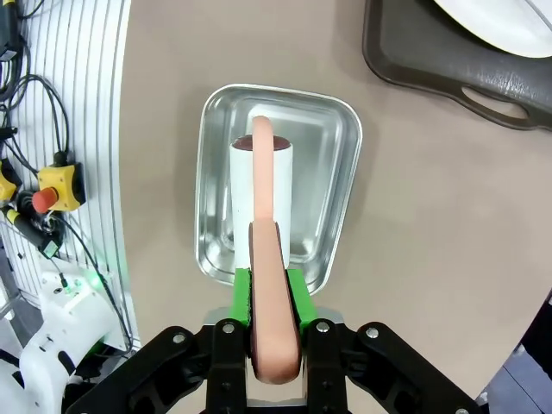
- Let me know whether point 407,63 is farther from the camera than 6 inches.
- yes
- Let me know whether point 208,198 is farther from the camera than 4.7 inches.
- yes
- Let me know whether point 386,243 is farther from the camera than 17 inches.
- no
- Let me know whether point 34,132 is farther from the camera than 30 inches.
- no
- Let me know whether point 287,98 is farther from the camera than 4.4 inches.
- yes
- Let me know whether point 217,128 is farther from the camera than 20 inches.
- no
